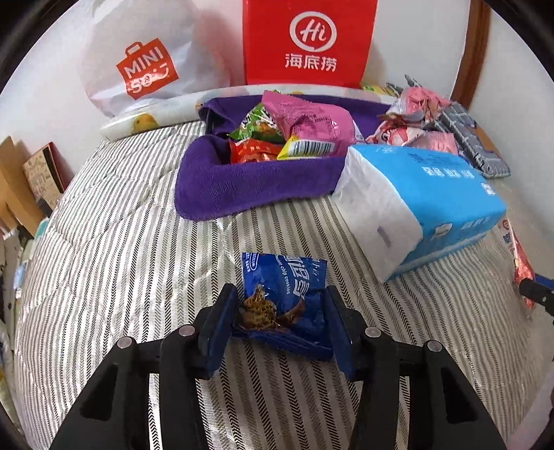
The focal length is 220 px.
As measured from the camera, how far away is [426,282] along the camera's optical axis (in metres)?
0.13

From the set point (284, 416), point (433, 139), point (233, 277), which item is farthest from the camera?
point (433, 139)

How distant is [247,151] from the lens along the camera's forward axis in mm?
175

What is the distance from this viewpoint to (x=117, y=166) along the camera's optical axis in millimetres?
226

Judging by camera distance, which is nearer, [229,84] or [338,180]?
[338,180]

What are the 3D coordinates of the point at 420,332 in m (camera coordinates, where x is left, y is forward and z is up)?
(-0.092, 0.103, -0.068)

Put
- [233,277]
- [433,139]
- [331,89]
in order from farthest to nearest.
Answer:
[331,89] → [433,139] → [233,277]

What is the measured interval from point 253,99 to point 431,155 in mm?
255

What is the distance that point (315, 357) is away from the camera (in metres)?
0.10

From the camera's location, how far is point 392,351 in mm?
58

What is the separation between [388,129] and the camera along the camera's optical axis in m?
0.23

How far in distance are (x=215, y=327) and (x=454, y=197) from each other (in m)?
0.16

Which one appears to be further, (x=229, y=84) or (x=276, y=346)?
(x=229, y=84)

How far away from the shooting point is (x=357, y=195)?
14.5 cm

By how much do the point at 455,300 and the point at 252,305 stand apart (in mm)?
151

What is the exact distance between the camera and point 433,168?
0.12 m

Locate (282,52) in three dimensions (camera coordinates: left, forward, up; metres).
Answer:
(-0.009, 0.290, 0.303)

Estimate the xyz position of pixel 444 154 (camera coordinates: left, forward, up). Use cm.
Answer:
(-15.8, 15.1, 6.9)

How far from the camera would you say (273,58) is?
297mm

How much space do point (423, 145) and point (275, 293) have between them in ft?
0.79

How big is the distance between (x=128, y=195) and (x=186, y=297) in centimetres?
14.0

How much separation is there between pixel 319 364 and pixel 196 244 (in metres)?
0.11

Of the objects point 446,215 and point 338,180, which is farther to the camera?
point 338,180
